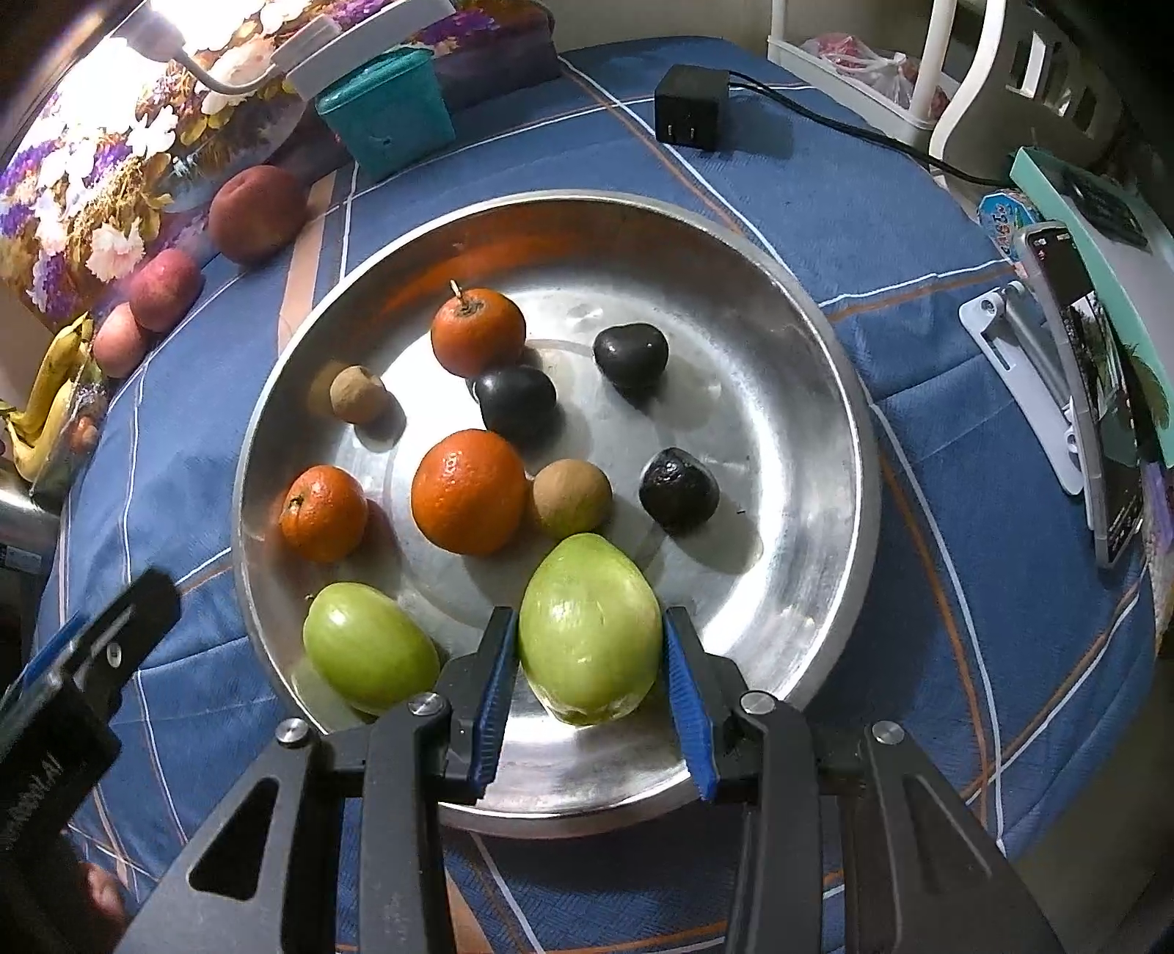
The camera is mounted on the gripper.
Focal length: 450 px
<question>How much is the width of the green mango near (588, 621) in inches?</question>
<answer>1.4</answer>
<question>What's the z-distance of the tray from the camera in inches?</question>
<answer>5.8</answer>
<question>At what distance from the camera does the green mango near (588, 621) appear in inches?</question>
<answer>3.9</answer>
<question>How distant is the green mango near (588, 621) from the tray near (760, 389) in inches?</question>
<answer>4.1</answer>
